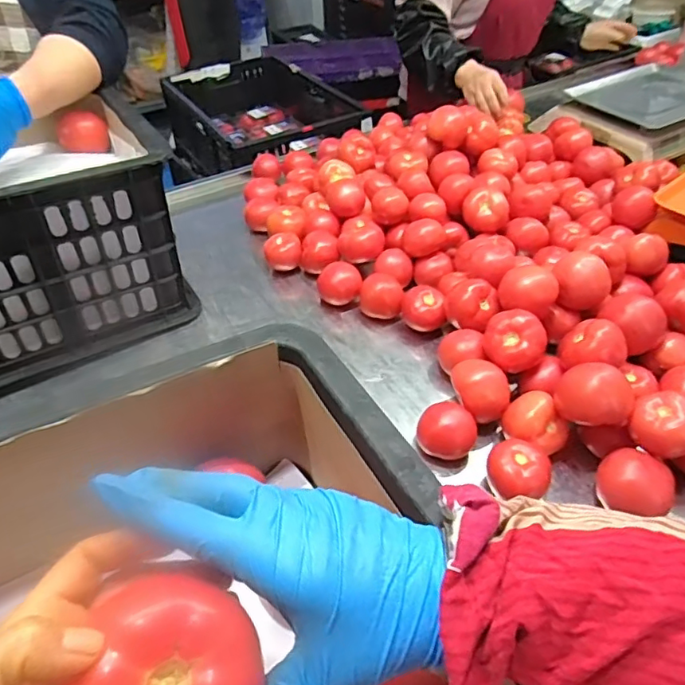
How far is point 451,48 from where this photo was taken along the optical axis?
1123 millimetres

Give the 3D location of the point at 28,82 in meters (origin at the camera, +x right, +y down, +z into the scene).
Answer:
(-0.397, -0.329, 0.683)

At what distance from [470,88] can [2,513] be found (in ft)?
3.57

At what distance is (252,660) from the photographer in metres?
0.23

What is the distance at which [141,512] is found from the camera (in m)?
0.25

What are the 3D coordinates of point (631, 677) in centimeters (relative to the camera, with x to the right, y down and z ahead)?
(11.7, 13.5, 22.0)

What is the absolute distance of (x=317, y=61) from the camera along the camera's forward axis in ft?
6.59

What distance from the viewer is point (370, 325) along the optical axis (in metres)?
0.81

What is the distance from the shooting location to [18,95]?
26.62 inches

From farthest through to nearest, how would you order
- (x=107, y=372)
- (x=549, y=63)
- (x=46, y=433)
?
(x=549, y=63)
(x=107, y=372)
(x=46, y=433)

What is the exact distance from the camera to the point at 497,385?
0.64 metres

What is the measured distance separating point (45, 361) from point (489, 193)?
703 mm

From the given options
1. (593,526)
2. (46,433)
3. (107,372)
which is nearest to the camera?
(593,526)

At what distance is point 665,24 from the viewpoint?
1.59m

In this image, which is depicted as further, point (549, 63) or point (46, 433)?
point (549, 63)

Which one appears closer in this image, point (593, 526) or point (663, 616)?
point (663, 616)

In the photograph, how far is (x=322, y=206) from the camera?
0.94m

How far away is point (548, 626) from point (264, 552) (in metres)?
0.12

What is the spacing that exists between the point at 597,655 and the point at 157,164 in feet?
2.09

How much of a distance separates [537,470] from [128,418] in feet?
1.33

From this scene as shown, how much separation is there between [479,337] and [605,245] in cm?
24.0

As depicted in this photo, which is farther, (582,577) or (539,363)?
(539,363)

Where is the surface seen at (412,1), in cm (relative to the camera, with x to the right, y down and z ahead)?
(15.3, -74.8, 116.1)
